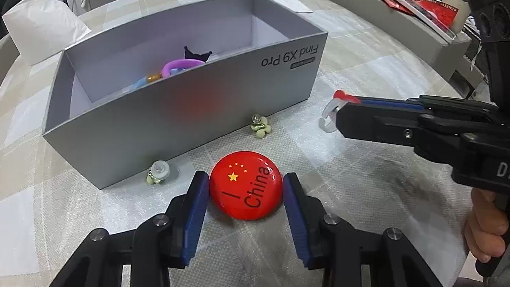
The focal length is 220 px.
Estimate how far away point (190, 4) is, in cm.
16.0
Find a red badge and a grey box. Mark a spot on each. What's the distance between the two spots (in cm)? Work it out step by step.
Red badge: pixel (245, 183), depth ≈ 11.6 cm
Grey box: pixel (262, 65), depth ≈ 12.2 cm
Difference in the image plane ≈ 6.7 cm
Depth difference = 12.2 − 11.6 = 0.6 cm
Total distance = √(difference in the image plane² + depth difference²) = √(6.7² + 0.6²) = 6.7 cm
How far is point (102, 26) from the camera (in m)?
0.289
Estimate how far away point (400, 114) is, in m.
0.086
